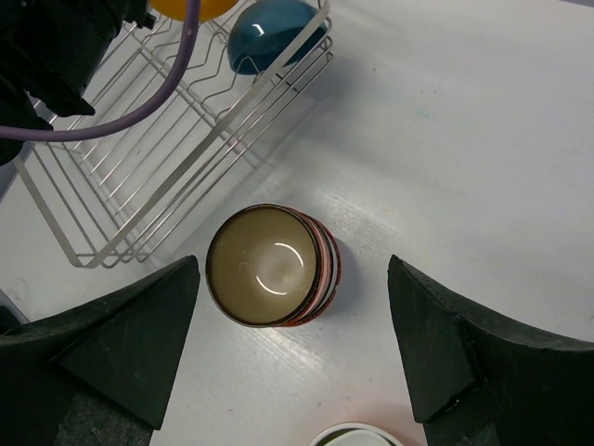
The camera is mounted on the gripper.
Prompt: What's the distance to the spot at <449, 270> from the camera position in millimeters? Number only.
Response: 381

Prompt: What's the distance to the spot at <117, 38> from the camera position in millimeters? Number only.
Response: 625

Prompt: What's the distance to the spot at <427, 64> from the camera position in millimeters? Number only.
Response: 440

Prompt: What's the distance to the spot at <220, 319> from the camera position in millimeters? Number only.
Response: 452

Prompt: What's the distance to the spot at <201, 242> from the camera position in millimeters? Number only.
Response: 485

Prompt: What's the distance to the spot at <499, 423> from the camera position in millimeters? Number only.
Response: 66

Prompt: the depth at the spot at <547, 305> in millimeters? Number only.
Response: 347

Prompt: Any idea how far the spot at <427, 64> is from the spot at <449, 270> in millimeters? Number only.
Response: 248

